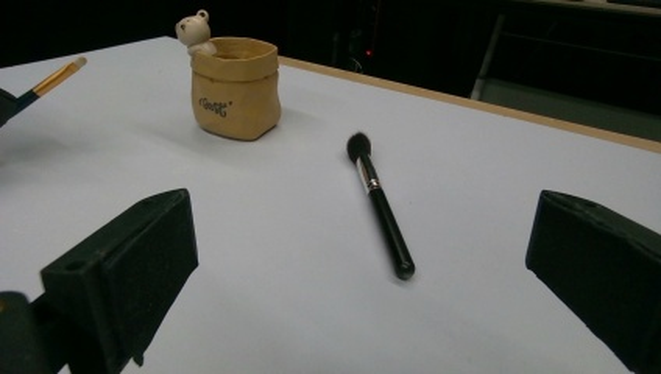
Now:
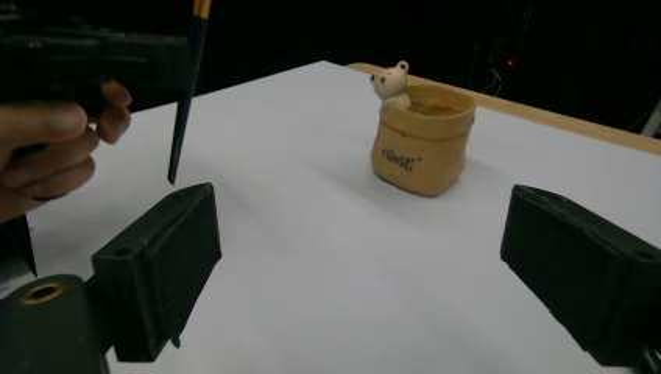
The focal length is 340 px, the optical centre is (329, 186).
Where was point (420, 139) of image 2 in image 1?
[226, 83]
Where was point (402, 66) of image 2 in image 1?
[202, 14]
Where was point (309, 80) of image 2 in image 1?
[145, 53]
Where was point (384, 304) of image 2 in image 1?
hidden
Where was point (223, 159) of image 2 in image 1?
[25, 127]
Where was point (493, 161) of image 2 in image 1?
[313, 110]
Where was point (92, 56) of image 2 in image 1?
out of view
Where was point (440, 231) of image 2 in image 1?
[253, 165]
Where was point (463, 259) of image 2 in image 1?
[270, 183]
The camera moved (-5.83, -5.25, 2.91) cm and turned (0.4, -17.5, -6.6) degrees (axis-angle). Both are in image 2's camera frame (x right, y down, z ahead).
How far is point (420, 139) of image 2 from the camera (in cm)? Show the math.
In image 1: (226, 83)
Lens distortion: small
With the camera's turn undone = (226, 83) rotated by (-0.4, 17.5, 6.6) degrees = (344, 85)
Disparity in x = 344 − 420 = -76 px
Pixels from centre = 344 − 329 = 15 px
Depth = (focal length × move right − pixels from centre × move ahead) ÷ disparity = (340 × (-5.83) − 15 × 2.91) ÷ (-76) = (-1982.2 − 43.65) ÷ (-76) = -2025.85 ÷ (-76) = 26.7 cm
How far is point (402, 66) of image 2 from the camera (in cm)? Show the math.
In image 1: (202, 14)
Lens distortion: small
With the camera's turn undone = (202, 14) rotated by (-0.4, 17.5, 6.6) degrees = (330, 19)
Disparity in x = 330 − 402 = -72 px
Pixels from centre = 330 − 329 = 1 px
Depth = (focal length × move right − pixels from centre × move ahead) ÷ disparity = (340 × (-5.83) − 1 × 2.91) ÷ (-72) = (-1982.2 − 2.91) ÷ (-72) = -1985.11 ÷ (-72) = 27.6 cm
